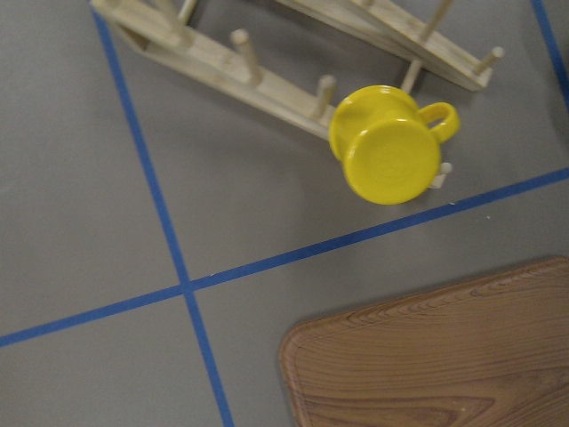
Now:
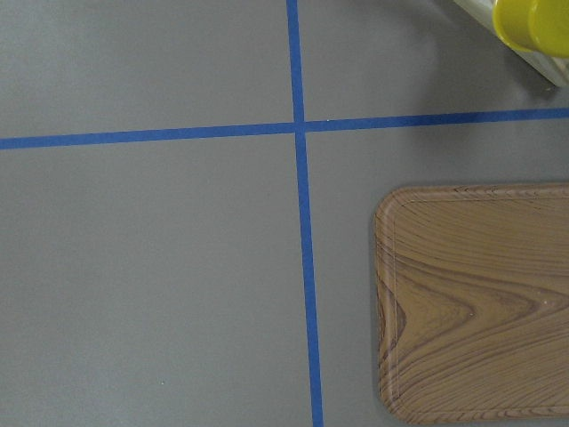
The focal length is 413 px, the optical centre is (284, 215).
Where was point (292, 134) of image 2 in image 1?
[182, 296]
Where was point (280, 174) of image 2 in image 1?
[179, 338]
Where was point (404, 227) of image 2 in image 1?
[305, 367]
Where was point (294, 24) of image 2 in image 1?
[158, 192]
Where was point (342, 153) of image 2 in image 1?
[233, 303]
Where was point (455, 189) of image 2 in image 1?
[347, 318]
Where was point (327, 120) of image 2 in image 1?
[211, 275]
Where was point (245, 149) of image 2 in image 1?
[140, 321]
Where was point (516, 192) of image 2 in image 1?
[408, 307]
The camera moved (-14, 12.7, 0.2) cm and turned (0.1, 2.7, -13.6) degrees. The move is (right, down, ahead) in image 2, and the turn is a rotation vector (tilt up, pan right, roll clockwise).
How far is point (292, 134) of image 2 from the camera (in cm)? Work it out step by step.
Match in image 1: (182, 296)
Lens distortion: small
Without the rotation = (182, 296) rotated by (-0.1, -2.7, 13.6) degrees = (145, 269)
Parallax in x = 145 − 292 = -147 px
Pixels from centre = 145 − 284 = -139 px
Depth = (focal length × move right − pixels from centre × move ahead) / parallax = (413 × (-14) − (-139) × 0.2) / (-147) = (-5782 − (-27.8)) / (-147) = -5754.2 / (-147) = 39.1 cm
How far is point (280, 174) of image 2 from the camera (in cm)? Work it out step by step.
Match in image 1: (179, 338)
Lens distortion: small
Without the rotation = (179, 338) rotated by (-0.1, -2.7, 13.6) degrees = (131, 310)
Parallax in x = 131 − 280 = -149 px
Pixels from centre = 131 − 284 = -153 px
Depth = (focal length × move right − pixels from centre × move ahead) / parallax = (413 × (-14) − (-153) × 0.2) / (-149) = (-5782 − (-30.6)) / (-149) = -5751.4 / (-149) = 38.6 cm
